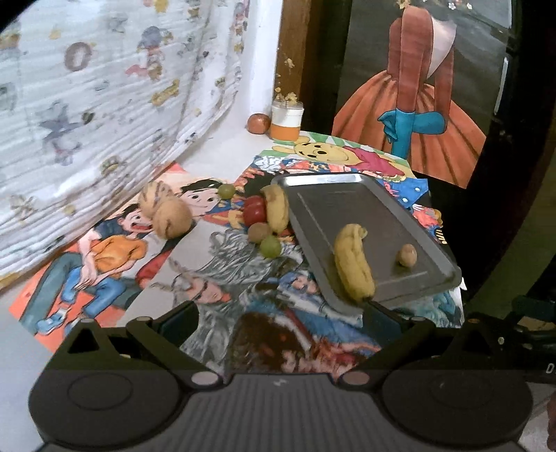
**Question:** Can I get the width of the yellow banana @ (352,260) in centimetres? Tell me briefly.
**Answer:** Around 3.6 cm across.

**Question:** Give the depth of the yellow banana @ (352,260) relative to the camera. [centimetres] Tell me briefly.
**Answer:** Depth: 26.5 cm.

